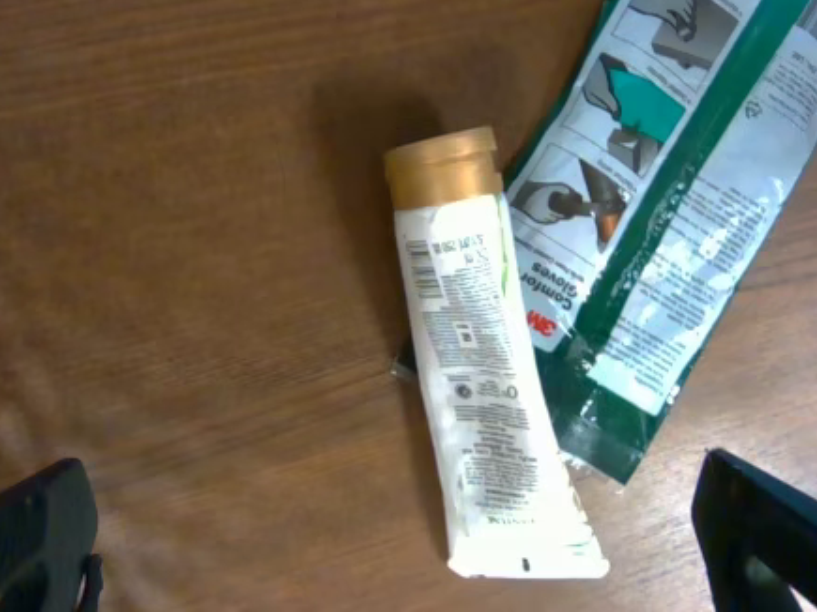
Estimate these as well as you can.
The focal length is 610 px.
### how far left-right is the gold cap relative to the hand
Tell me briefly.
Something like 1.7 centimeters to the right.

### To center the small crinkly green packet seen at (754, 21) on the gripper's axis, what sideways and vertical motion is required? Reply in plain English.
Needs 16.9 centimeters to the right and 5.4 centimeters up to point at the small crinkly green packet.

### would 30 centimeters of forward travel leave the gripper short of the small crinkly green packet
(Y/N)
N.

### Where is the gold cap vertically relative to where my hand is pointing, in the wrist camera image? Tell me briefly.
0.4 centimeters up relative to the gripper axis.

### how much further forward from fingertips to the gold cap
Tell me briefly.
That'd be 16.3 centimeters.

